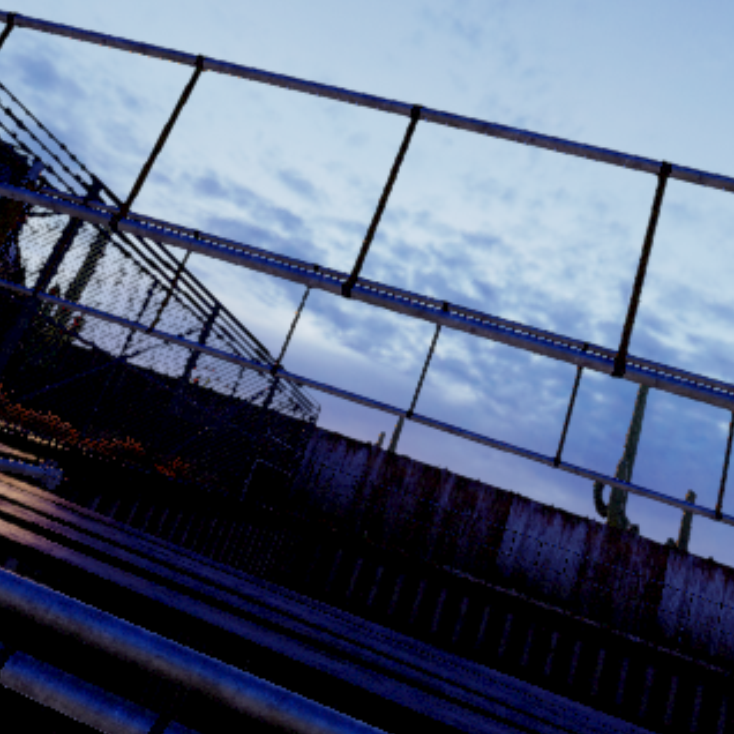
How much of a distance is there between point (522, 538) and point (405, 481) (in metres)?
3.35

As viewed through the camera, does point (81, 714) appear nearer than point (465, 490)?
Yes

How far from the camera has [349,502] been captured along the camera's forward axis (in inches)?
811

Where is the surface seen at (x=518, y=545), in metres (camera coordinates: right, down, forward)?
(3.93, 4.40, 19.69)

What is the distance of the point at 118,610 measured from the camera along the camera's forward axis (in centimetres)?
1053

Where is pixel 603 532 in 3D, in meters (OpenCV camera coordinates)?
(6.08, 4.05, 19.45)

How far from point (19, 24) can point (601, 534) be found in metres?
19.4

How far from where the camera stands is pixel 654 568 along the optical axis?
62.5 ft

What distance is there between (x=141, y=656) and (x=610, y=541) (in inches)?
763

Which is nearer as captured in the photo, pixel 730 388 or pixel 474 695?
pixel 474 695

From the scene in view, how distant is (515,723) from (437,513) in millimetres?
18584

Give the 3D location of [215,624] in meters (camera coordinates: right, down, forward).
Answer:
(-0.31, 0.53, 1.70)

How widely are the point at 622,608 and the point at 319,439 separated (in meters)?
8.75

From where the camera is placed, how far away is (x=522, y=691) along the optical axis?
2.46 m

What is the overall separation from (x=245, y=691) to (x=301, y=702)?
0.11 metres

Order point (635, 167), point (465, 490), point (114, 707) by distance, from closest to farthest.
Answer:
point (114, 707) < point (635, 167) < point (465, 490)

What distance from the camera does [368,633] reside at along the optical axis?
96.6 inches

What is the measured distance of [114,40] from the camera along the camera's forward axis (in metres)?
1.97

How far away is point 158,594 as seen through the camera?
5.89ft

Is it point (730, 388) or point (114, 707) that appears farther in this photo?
point (730, 388)

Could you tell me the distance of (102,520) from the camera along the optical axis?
9.17ft

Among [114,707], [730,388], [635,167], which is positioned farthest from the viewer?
[730,388]

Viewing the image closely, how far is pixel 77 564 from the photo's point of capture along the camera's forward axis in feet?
5.88
